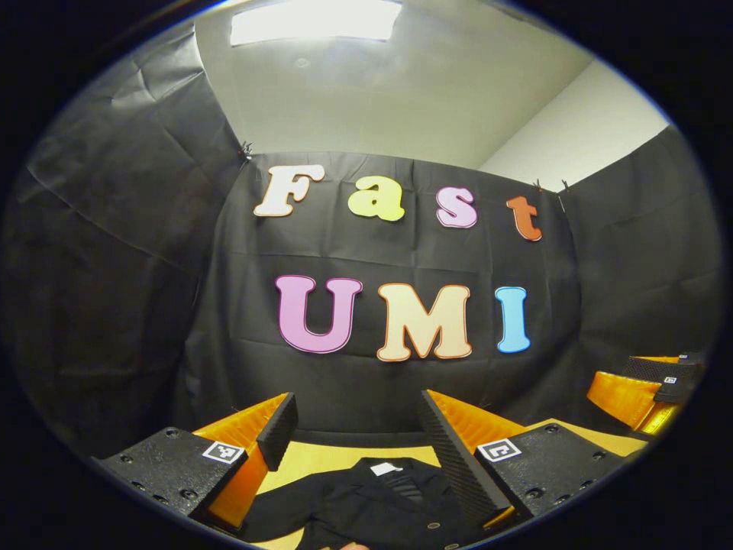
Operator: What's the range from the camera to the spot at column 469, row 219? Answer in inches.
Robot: 36.8
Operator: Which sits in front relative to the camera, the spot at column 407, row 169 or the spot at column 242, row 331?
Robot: spot at column 242, row 331
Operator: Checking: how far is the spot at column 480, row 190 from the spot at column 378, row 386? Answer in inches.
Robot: 41.3
